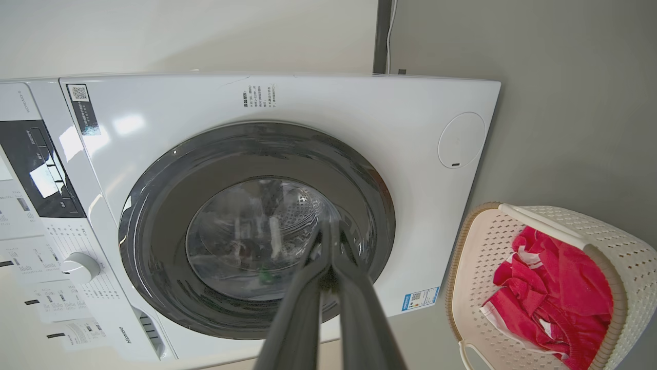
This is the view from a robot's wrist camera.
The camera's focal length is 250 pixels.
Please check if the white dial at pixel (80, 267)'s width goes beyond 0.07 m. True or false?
False

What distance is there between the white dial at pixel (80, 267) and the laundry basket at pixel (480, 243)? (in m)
0.650 m

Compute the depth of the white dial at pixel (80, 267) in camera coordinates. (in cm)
37.6 cm

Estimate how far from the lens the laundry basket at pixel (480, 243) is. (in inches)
16.7 in

